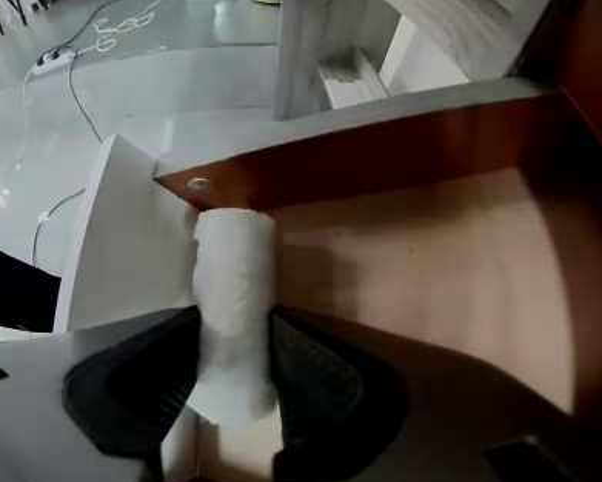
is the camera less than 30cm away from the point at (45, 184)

no

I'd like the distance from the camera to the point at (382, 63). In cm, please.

65.4cm

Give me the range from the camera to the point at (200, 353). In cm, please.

9.6cm

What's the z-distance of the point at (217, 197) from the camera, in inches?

4.9in

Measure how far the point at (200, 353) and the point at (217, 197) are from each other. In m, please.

0.081m

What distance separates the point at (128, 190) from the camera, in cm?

8.7cm

